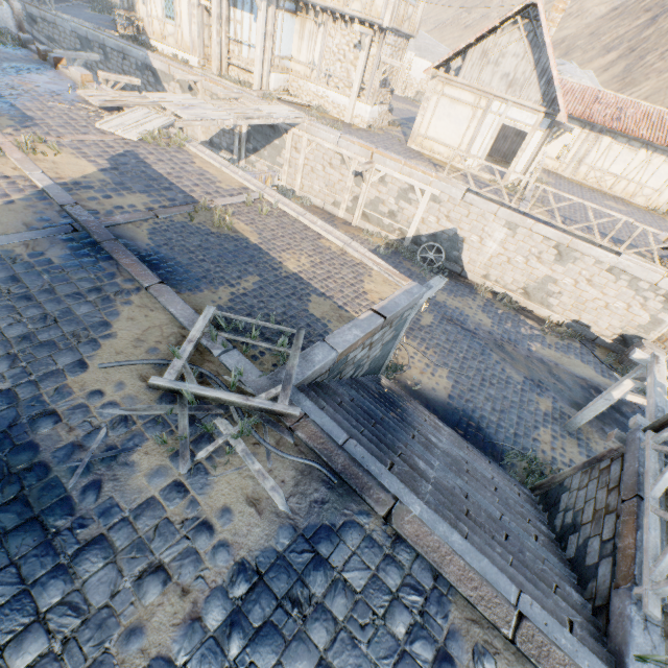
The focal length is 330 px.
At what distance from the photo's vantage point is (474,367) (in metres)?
10.9

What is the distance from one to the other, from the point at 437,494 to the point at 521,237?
41.0 feet

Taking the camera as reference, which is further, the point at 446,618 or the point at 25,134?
the point at 25,134

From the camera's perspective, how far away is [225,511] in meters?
3.26

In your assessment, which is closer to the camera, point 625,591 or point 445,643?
point 445,643

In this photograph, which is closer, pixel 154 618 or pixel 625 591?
pixel 154 618

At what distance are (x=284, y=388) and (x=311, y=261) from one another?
352 cm

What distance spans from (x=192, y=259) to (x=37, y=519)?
4.34m

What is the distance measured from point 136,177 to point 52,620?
8123mm

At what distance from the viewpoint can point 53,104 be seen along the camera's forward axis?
31.7 ft

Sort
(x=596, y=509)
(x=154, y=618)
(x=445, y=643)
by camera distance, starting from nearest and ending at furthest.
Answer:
(x=154, y=618) → (x=445, y=643) → (x=596, y=509)

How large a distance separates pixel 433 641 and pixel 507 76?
18240 mm

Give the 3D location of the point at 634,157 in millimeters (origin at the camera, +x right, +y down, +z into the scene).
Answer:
(17632, -10395, 19625)

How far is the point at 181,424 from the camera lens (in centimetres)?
373

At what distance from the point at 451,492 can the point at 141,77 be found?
81.4 ft

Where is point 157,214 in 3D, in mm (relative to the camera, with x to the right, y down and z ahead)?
(-3590, -2425, 6777)

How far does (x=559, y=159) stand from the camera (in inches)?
525

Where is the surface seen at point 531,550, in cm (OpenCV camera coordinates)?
(274, 300, 463)

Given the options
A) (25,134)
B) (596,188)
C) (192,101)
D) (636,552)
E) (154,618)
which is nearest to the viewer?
(154,618)

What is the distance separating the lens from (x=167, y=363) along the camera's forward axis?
4270mm

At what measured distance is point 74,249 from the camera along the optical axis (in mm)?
5438

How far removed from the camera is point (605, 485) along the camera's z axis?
554 cm

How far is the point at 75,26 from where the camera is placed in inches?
743
